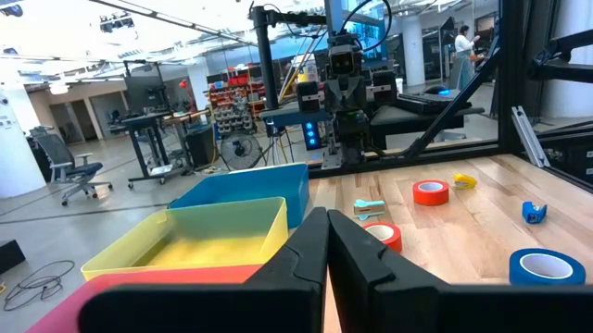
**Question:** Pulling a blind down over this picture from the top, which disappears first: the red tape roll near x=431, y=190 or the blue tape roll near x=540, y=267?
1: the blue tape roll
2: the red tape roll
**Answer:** 2: the red tape roll

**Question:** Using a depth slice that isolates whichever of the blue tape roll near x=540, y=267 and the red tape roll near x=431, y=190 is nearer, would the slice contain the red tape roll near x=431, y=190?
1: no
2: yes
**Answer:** 1: no

